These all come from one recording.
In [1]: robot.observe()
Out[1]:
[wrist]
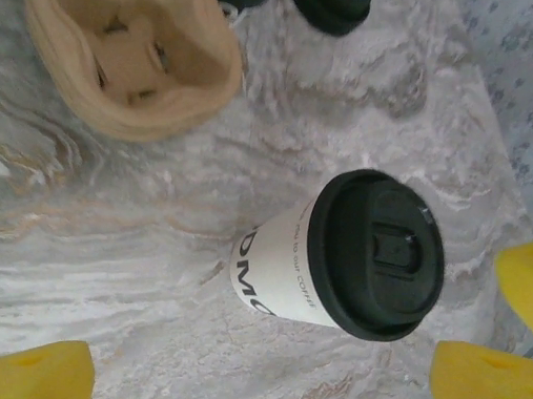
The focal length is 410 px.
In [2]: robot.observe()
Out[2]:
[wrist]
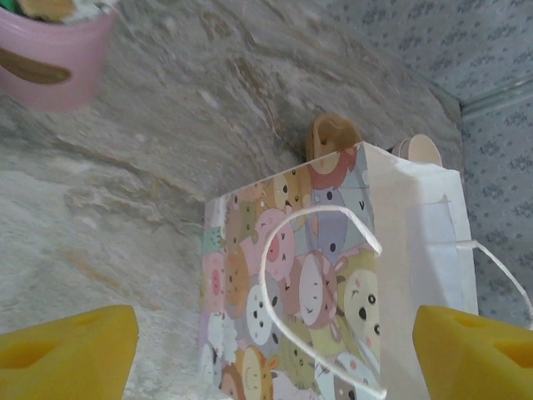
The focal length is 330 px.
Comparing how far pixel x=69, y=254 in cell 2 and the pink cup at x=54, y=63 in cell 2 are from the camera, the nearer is the pink cup at x=54, y=63 in cell 2.
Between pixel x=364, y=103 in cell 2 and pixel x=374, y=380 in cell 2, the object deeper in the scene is pixel x=364, y=103 in cell 2.
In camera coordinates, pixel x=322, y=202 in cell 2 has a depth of 0.232 m.
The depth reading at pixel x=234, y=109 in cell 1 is 0.320 m.
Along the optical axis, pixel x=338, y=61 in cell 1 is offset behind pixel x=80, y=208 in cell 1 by 0.162 m.
